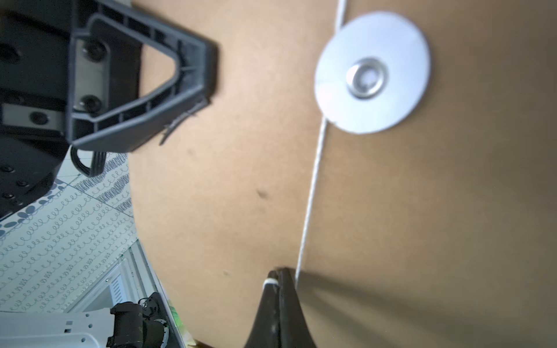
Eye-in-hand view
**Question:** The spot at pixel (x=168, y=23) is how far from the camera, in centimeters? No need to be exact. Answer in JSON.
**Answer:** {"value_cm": 7}

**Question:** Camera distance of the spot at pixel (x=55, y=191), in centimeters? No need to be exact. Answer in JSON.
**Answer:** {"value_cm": 46}

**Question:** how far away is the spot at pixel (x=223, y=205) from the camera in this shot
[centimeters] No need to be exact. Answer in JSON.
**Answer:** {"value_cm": 8}

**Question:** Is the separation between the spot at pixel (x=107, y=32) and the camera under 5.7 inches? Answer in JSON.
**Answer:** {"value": true}

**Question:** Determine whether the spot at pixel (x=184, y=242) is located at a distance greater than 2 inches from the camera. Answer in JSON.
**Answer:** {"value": true}

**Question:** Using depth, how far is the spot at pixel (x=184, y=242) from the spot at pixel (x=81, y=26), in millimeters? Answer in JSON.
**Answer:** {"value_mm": 103}

